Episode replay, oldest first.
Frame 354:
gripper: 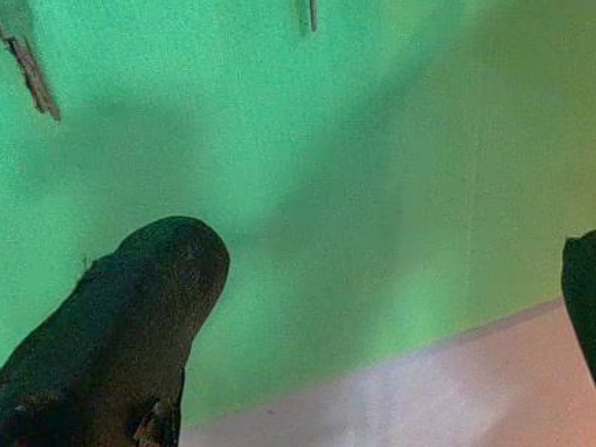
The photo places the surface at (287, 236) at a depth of 285 millimeters.
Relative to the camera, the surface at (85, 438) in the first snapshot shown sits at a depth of 63 millimeters.
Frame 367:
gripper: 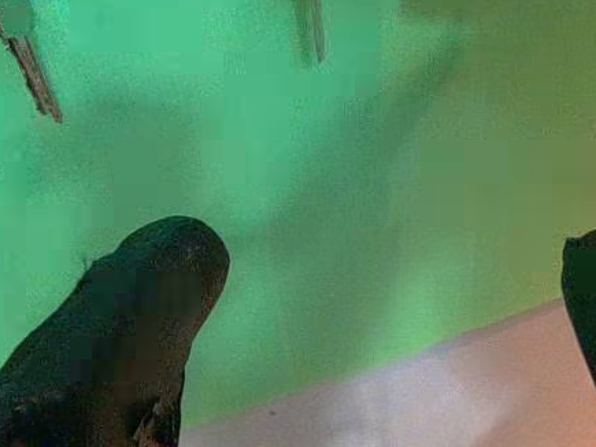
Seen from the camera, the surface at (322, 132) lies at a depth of 255 millimeters.
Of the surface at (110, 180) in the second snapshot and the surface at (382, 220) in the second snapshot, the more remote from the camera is the surface at (382, 220) in the second snapshot.
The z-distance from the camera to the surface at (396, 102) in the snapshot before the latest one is 259 millimeters.
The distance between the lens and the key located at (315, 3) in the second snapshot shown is 219 millimeters.
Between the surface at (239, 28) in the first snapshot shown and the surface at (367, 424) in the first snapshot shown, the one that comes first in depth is the surface at (239, 28) in the first snapshot shown.
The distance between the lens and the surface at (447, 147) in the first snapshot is 283 millimeters.
